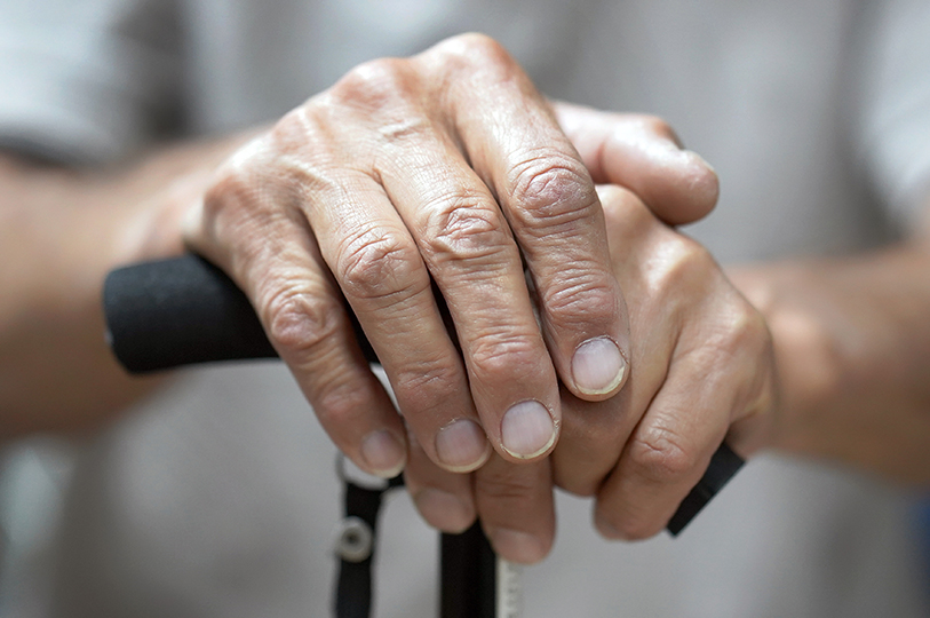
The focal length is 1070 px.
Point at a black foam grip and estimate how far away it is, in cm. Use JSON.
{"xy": [231, 332], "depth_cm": 24.4}
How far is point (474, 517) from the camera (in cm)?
25.4
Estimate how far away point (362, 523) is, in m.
0.25
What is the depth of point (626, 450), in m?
0.25
